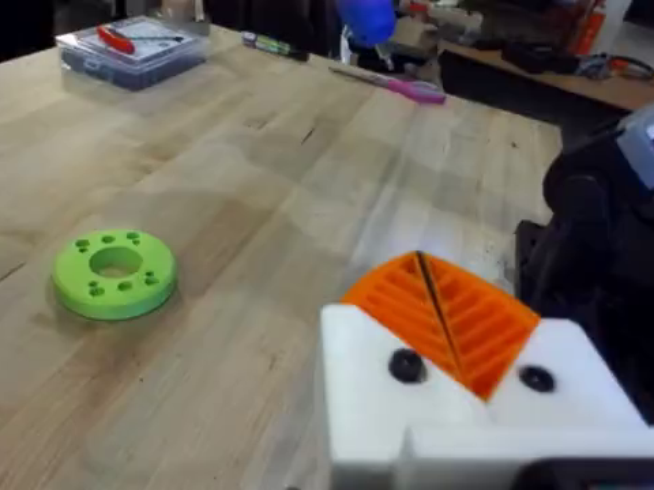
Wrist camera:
Of pixel (529, 64) and pixel (305, 134), the one nearer the lens is pixel (305, 134).
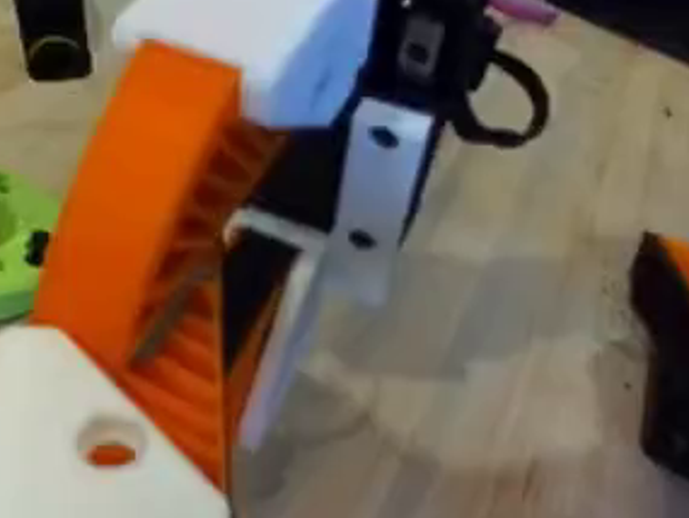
Of pixel (668, 160) and pixel (511, 32), the one nearer the lens is pixel (668, 160).
